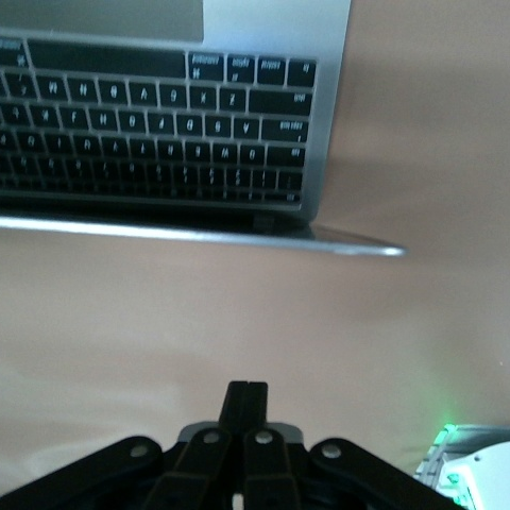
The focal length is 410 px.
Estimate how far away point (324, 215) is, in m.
0.329
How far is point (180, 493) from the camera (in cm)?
8.7
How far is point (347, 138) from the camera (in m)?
0.292
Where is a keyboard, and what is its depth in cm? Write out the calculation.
Location: (38, 117)
Edges: (115, 199), (126, 47)
Apparent size = √((126 − 115)² + (199 − 47)²) = 152 px
Physical size ≈ 10.6 cm
Distance from the camera = focal length × physical size ÷ apparent size = 410 × 10.6 ÷ 152 = 28.6 cm
